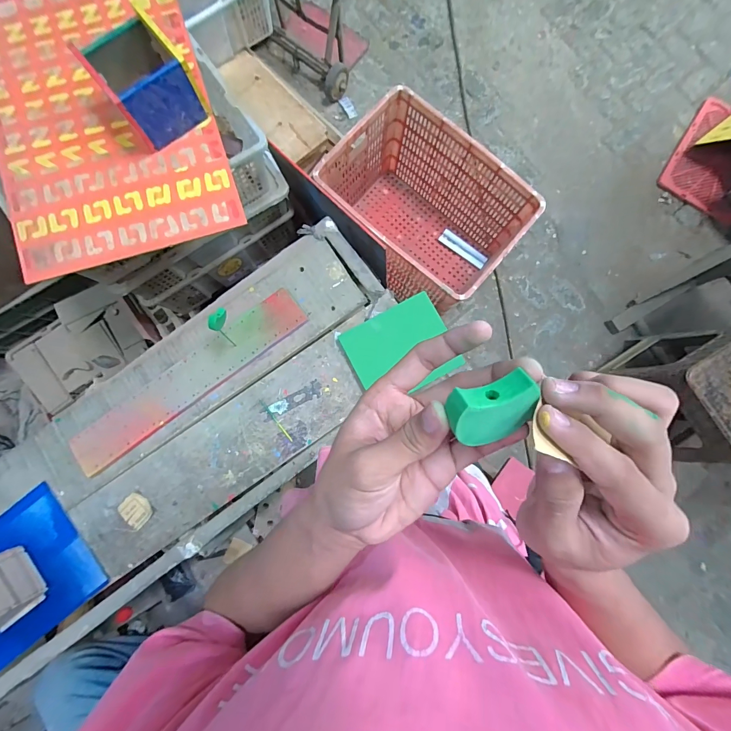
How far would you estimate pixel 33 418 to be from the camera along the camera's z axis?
50.96 inches

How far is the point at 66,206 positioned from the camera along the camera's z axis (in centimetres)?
65.1

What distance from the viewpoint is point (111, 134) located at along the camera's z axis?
0.667 meters

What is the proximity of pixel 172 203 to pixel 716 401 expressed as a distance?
137.0cm

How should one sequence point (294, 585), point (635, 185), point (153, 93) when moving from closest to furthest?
point (294, 585), point (153, 93), point (635, 185)

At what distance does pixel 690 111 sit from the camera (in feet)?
4.999

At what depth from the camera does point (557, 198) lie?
1471 millimetres

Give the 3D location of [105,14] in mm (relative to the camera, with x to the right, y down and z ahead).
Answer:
(-528, -712, 701)

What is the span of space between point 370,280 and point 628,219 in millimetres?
1388

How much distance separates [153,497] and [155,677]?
1.838 feet

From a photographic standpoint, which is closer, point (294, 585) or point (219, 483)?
point (294, 585)

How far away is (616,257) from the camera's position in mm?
1450

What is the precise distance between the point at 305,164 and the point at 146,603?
4.570 ft

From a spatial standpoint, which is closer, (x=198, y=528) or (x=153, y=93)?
(x=153, y=93)

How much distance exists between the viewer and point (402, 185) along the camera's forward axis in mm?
1458

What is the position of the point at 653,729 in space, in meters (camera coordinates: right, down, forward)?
(0.133, 0.168, 0.159)

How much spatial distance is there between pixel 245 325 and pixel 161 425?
27.0cm

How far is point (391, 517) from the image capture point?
20.6 cm

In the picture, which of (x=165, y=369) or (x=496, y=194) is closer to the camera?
(x=165, y=369)

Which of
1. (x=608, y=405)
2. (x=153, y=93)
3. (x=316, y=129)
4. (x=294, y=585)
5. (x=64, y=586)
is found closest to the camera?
(x=608, y=405)

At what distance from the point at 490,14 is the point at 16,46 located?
1834 mm

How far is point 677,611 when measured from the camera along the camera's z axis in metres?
1.299

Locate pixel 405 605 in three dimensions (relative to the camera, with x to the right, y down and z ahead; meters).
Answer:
(0.024, 0.145, 0.208)
